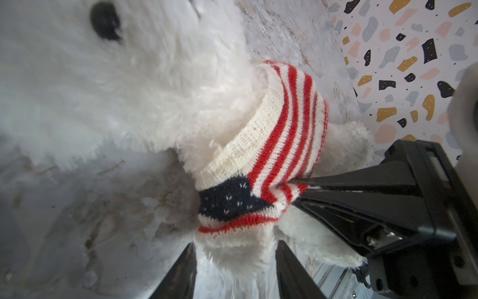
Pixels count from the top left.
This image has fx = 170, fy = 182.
[request] Of the black bead eye near (103, 17) and the striped sweater near (248, 193), which would the gripper's fingertips have to travel farther to reach?
[reply] black bead eye
[request] Which way sideways should the teddy bear near (140, 75) move so that it sits halfway across the photo horizontally?
[reply] right
[request] Quick one: is the teddy bear near (140, 75) farther from the lens than the striped sweater near (248, 193), or closer?
[reply] closer
